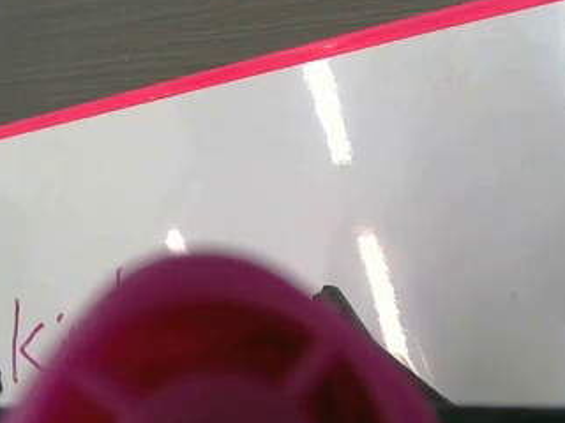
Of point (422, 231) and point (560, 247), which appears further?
point (422, 231)

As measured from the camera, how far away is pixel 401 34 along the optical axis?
203 mm

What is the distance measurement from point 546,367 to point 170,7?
486 millimetres

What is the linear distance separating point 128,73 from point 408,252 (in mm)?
431

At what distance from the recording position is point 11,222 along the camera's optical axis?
312 mm

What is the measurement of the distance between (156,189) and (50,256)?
0.071 metres

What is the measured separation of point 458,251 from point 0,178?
0.210 m

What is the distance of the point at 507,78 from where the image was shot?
0.188 metres

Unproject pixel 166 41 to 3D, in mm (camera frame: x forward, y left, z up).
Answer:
(574, 95, 141)

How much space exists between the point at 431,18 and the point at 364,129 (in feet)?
0.125

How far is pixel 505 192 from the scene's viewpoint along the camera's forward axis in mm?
193

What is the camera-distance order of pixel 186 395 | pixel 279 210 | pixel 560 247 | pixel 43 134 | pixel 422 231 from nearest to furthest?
pixel 186 395, pixel 560 247, pixel 422 231, pixel 279 210, pixel 43 134

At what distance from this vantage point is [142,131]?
0.262 m

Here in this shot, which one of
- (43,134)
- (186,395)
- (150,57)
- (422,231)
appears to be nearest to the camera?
(186,395)

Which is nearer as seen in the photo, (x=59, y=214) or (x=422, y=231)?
(x=422, y=231)

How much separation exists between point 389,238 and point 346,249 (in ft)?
0.050

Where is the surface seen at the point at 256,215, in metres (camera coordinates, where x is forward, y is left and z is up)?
(0.239, 0.009, -0.002)

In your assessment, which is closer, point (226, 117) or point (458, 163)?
point (458, 163)

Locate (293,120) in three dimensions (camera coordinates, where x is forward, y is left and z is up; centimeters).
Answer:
(22.6, -0.4, 3.0)

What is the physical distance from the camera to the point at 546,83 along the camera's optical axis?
0.183 m

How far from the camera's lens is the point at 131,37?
0.604 meters

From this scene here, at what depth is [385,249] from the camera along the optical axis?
0.215 meters

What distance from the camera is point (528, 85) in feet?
0.609
